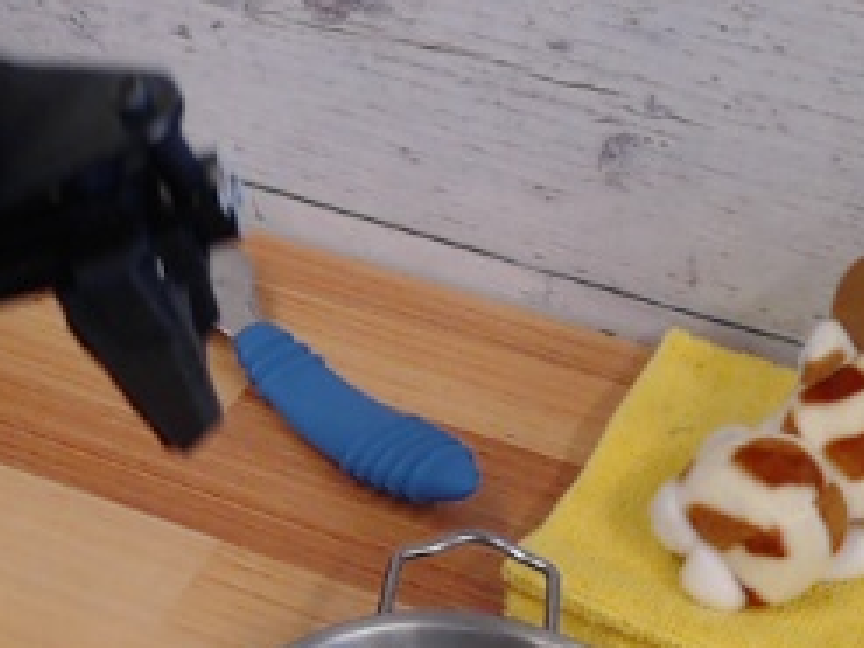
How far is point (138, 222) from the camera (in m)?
0.304
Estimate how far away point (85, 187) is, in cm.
30.5
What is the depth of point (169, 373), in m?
0.325
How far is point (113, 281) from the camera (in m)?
0.303
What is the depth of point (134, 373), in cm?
32.4
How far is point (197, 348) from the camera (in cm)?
32.3
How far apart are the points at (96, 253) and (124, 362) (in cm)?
2.3
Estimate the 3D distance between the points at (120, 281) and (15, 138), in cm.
2.5
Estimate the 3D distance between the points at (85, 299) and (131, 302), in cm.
0.7
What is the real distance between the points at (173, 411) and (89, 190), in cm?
4.4
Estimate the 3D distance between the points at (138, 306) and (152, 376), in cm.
1.9
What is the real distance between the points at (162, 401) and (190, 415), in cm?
0.6
